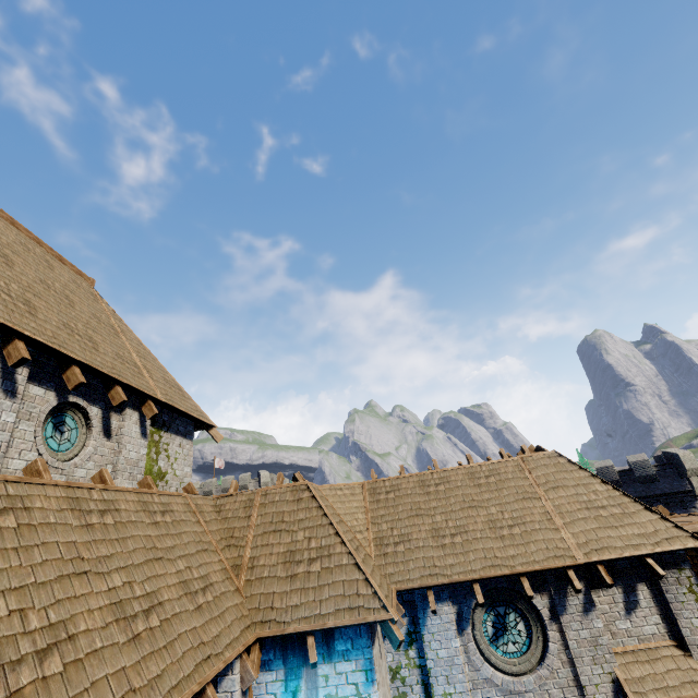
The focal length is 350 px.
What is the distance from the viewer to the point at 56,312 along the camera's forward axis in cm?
877

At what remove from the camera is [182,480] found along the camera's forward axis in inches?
472

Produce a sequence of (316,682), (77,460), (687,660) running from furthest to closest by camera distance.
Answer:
(687,660) > (77,460) > (316,682)

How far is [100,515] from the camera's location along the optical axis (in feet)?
20.3

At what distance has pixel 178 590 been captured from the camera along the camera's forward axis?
21.4 ft

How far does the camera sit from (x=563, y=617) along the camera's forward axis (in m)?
9.62

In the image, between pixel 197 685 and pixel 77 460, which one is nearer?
pixel 197 685

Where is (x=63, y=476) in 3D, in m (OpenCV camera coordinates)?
(-6.23, 2.78, 7.63)

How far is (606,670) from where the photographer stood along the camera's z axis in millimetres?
9070

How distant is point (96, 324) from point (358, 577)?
33.8 ft

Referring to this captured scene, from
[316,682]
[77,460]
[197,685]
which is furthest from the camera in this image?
[77,460]

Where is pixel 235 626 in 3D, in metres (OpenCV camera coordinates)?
(-2.35, 5.73, 7.21)

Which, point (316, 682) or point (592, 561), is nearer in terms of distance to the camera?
point (316, 682)

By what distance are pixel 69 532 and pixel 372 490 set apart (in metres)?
9.51

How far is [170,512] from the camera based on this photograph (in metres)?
8.23

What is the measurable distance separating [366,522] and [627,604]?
7564mm

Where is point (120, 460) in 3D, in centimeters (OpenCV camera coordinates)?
(-595, 291, 909)

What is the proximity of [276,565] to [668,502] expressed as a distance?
3364 cm

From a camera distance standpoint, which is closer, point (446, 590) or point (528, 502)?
point (446, 590)

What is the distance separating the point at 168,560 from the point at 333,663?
423 centimetres

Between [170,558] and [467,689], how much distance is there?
8522 mm

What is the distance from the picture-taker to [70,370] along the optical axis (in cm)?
774

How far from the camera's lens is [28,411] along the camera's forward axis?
712 cm
